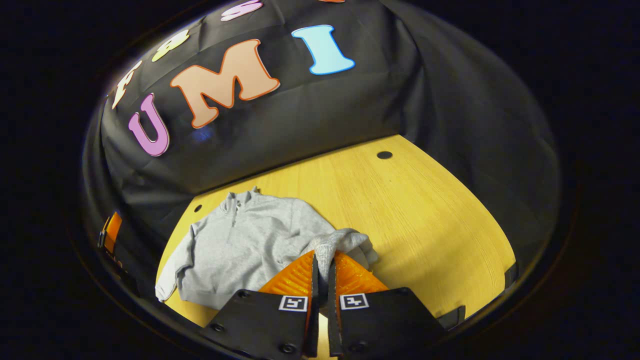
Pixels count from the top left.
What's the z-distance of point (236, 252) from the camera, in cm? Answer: Roughly 33.0 cm.
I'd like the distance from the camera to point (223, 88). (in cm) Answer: Roughly 38.8 cm.
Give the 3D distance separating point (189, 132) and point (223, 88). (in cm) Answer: Roughly 24.9 cm.
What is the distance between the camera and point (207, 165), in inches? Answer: Roughly 22.9 in.
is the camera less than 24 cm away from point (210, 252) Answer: No.
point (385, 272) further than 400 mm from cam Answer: No.
